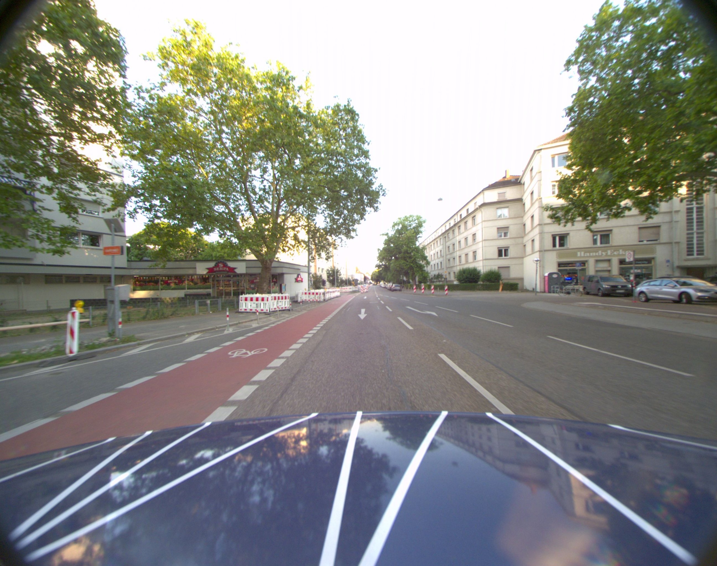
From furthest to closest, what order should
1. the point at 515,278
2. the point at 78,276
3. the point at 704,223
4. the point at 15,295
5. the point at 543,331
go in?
the point at 515,278, the point at 704,223, the point at 78,276, the point at 15,295, the point at 543,331

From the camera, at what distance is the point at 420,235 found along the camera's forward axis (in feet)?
187

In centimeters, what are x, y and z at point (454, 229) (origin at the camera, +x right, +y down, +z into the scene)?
(2039, -1210, 5406)

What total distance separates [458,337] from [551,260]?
28522 millimetres

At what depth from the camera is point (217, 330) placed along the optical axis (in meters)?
10.3

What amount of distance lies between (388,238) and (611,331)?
1912 inches

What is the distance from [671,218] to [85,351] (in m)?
42.5

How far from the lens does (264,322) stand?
40.9 feet

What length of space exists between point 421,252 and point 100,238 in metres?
47.0

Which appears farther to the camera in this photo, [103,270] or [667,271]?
[667,271]

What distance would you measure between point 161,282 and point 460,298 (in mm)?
28492

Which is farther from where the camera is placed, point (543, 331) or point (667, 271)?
point (667, 271)

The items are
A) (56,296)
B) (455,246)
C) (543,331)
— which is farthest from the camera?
(455,246)

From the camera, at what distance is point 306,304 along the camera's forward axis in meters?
22.7

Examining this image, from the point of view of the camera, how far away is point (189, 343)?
8.10m

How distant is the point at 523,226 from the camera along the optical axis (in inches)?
1459

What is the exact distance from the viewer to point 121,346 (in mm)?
7459

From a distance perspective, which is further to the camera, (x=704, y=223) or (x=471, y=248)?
(x=471, y=248)

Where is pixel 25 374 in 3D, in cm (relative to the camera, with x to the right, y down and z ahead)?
(-731, 194, 551)

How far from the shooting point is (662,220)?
24.8 meters

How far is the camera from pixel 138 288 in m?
23.9

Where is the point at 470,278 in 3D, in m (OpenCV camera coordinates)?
(16.11, -1.07, 36.78)

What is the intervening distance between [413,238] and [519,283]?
87.1ft
